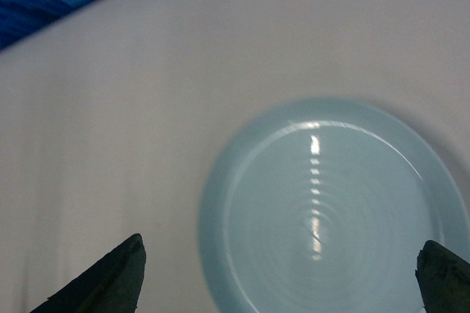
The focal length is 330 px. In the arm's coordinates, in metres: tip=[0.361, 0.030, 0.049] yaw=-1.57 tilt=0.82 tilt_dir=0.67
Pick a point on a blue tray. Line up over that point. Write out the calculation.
Blue tray: at (335, 227)
Going straight down, the gripper lands at: (379, 226)
Error right in the picture ≈ -0.028 m
Error up in the picture ≈ -0.002 m
Picture right, in the arm's axes = (cos(yaw), sin(yaw)) = (cos(-1.57), sin(-1.57)) = (0.001, -1.000)
Picture up, in the arm's axes = (-sin(yaw), cos(yaw)) = (1.000, 0.001)
Move = error right · picture right + error up · picture up = -0.028 · (0.001, -1.000) + (-0.002) · (1.000, 0.001) = (-0.002, 0.028) m
New position = tip + move = (0.361, 0.030) + (-0.002, 0.028) = (0.359, 0.058) m
Length of the move = √((-0.002)² + 0.028²) = 0.028 m
Lined up before the move (within 0.02 m)? 0.028 ≥ 0.02, so no
